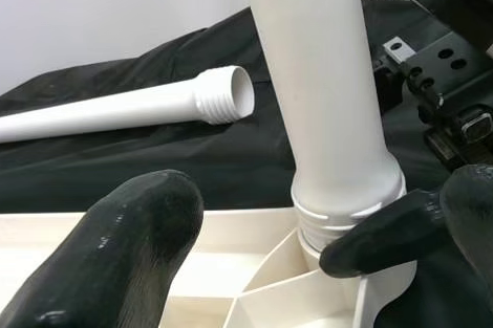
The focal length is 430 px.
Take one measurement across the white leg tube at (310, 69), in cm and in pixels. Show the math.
True span ≈ 3.9 cm
Edge pixels: (273, 79), (369, 56)
Apparent span = √((369 - 273)² + (79 - 56)²) = 99 px
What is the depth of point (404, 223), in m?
0.165
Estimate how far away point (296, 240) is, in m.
0.225
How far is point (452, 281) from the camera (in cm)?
21.3
